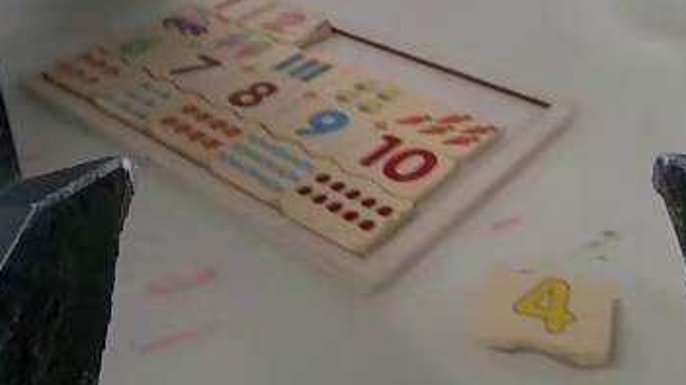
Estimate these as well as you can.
to get centred horizontally in the frame, the pale wooden puzzle board seen at (528,118) needs to go left.
The way the pale wooden puzzle board seen at (528,118) must go, vertically in the frame, to land at the tile seen at (532,311) is down.
